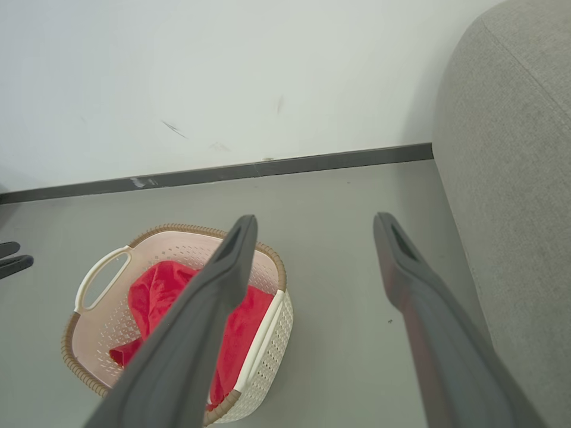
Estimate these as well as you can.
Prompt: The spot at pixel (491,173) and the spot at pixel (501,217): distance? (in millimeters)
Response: roughly 46 mm

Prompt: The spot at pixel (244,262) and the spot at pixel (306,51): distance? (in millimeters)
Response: roughly 494 mm

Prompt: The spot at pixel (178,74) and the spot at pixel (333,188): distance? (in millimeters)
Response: roughly 386 mm

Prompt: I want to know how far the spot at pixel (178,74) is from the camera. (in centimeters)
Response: roughly 55 cm

